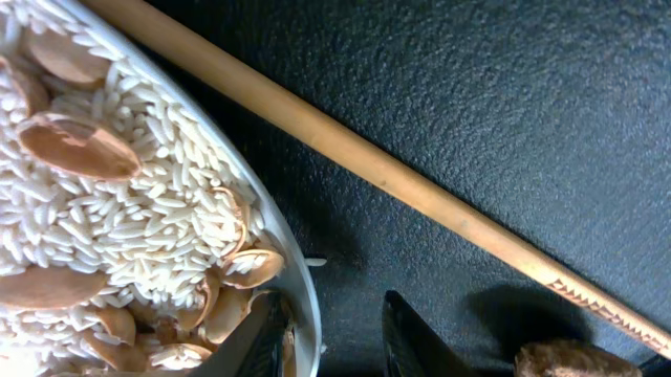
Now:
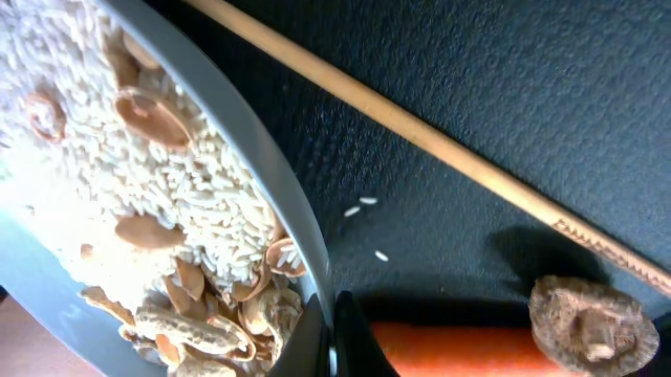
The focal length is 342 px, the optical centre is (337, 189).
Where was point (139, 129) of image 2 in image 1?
moved
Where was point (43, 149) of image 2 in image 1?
out of view
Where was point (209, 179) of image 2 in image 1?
moved
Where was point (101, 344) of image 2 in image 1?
out of view
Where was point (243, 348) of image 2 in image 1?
out of view
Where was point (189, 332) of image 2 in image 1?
out of view
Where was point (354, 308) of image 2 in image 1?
on the gripper
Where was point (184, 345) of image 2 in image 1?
out of view
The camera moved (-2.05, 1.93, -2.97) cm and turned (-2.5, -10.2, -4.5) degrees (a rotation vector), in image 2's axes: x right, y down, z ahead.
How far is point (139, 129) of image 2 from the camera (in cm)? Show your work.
Match in image 1: it moved, so can't triangulate
Depth ≈ 10.4 cm
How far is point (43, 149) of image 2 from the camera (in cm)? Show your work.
Match in image 1: out of view, so can't triangulate
Depth ≈ 11.8 cm
